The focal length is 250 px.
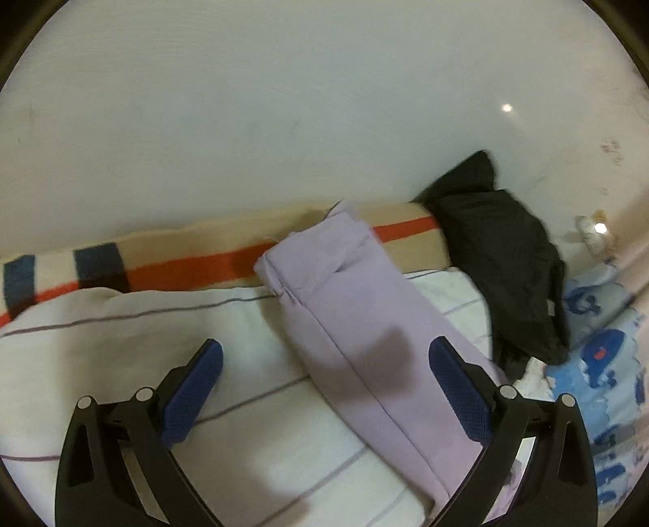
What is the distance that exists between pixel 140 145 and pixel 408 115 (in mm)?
224

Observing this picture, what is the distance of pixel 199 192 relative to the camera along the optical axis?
0.175 metres

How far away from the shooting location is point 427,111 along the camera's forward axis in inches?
7.67

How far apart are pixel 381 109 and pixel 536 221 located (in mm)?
397

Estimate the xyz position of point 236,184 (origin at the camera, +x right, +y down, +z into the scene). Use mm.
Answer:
(-74, -71, 188)

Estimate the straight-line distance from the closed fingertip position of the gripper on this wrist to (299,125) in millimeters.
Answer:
151

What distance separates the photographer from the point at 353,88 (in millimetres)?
153

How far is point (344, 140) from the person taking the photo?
0.196 metres

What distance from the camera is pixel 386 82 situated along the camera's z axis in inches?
6.09

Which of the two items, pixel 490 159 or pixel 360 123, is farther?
pixel 490 159

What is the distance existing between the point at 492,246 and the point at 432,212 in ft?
0.355

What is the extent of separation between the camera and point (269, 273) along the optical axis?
141 mm

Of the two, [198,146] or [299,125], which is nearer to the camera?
[198,146]

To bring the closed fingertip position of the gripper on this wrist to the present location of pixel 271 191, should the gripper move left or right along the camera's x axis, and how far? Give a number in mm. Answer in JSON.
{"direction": "left", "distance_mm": 49}

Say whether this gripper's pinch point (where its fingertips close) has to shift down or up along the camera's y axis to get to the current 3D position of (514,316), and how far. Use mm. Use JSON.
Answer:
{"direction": "down", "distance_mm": 37}

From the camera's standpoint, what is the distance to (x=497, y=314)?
0.316 metres

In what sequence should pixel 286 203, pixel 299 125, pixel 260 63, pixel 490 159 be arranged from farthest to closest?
pixel 490 159 > pixel 286 203 > pixel 299 125 > pixel 260 63

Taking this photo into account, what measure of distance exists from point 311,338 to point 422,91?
0.226 m

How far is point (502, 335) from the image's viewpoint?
33.1 cm

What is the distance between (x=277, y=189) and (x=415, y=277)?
0.541 feet

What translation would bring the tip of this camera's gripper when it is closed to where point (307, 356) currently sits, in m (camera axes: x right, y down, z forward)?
(-0.010, 0.014, 0.008)

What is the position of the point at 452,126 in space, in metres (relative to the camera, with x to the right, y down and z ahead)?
(0.145, -0.166, 0.225)

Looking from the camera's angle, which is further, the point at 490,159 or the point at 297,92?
the point at 490,159

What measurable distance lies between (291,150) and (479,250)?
0.291m

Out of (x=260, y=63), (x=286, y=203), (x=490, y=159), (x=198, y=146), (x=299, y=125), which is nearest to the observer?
(x=260, y=63)

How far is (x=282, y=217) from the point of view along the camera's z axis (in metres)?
0.216

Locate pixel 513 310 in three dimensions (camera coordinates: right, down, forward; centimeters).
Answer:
(29.4, 6.2, 30.8)
